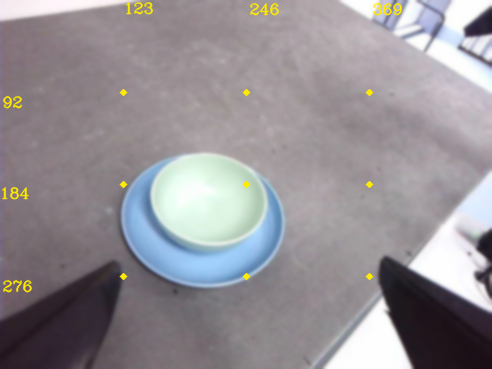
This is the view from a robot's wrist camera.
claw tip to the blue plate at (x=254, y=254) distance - 31.1 cm
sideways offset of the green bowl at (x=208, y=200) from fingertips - Left by 6.0 cm
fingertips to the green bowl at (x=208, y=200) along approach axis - 33.2 cm
